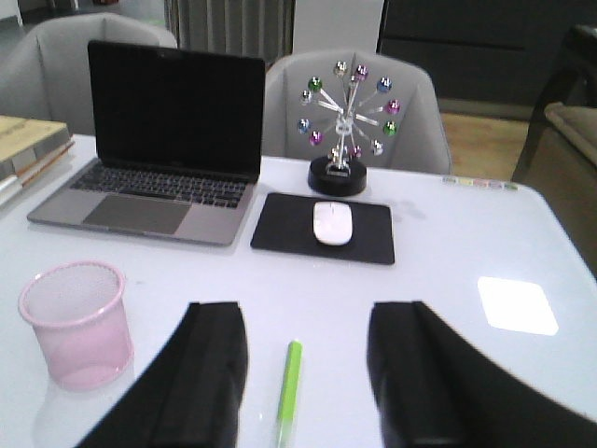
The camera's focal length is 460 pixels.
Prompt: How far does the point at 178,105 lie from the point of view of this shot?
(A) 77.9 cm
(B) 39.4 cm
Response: (A)

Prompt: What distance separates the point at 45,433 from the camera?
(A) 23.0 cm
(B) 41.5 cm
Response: (B)

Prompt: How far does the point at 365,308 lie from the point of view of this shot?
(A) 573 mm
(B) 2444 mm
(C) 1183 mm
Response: (A)

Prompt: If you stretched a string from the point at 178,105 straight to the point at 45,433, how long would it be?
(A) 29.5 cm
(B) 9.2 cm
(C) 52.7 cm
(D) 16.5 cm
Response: (C)

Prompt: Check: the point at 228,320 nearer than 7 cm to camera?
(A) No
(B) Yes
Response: (A)

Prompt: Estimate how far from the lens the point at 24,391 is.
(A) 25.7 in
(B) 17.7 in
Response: (B)

